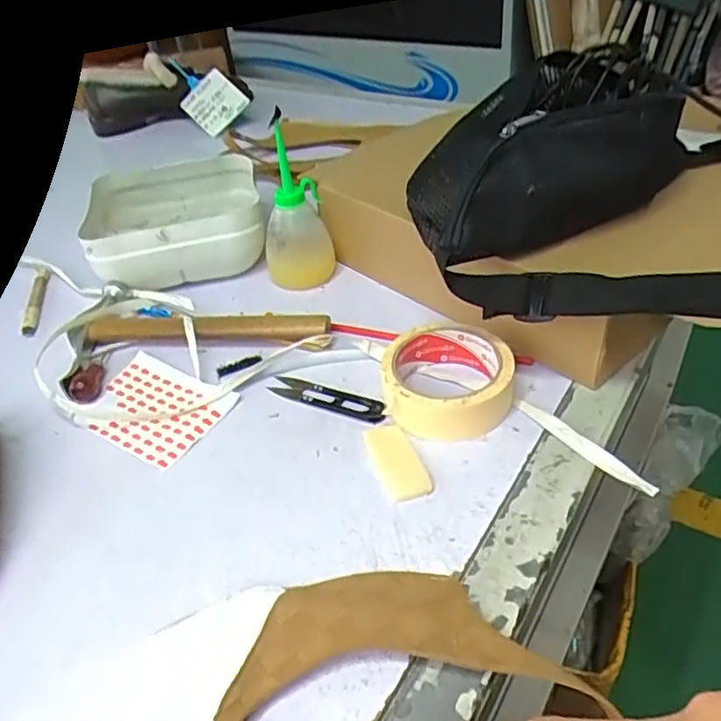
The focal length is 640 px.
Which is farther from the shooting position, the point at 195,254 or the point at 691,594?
the point at 691,594

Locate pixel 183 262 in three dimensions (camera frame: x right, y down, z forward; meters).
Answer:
(-0.172, -0.096, 0.621)

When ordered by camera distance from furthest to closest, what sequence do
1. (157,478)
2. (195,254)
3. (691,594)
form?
(691,594) > (195,254) > (157,478)

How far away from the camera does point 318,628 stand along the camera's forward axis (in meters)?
0.345

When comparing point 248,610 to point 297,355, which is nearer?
point 248,610

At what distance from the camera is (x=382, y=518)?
0.413 m

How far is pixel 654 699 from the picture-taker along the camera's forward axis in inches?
44.15

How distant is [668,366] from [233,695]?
2.925ft

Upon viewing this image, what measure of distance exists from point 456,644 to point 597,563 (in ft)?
1.858

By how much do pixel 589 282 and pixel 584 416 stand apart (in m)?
0.098

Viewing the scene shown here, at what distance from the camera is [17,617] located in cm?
38.3

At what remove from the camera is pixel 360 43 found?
2.344 meters

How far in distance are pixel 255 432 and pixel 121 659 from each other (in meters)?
0.176

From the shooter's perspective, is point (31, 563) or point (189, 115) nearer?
point (31, 563)

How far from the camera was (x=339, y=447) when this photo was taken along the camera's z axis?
18.22 inches

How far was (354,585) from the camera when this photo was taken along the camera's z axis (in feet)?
1.224

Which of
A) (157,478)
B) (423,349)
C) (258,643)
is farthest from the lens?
(423,349)

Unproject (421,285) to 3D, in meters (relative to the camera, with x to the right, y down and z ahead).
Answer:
(0.055, -0.067, 0.574)

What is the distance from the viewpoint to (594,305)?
1.406 ft

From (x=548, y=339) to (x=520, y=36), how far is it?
7.229 feet

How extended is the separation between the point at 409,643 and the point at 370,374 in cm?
23.4

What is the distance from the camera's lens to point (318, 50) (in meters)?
2.376

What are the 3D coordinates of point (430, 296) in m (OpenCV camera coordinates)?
(0.063, -0.057, 0.568)
